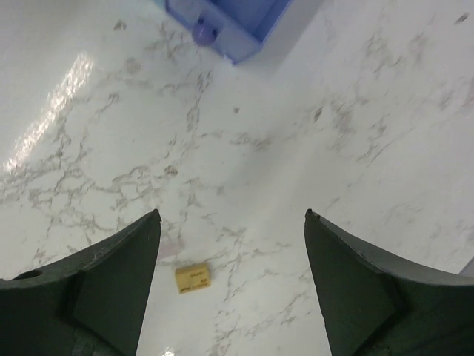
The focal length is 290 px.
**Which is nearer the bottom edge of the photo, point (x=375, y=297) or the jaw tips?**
Point (x=375, y=297).

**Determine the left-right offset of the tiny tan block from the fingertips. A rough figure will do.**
Left: 4 cm.

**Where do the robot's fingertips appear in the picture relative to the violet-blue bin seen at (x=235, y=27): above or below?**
Below.

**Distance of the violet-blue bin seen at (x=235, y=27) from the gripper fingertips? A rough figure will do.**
About 12 cm.

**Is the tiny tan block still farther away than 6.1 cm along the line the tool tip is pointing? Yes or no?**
No.

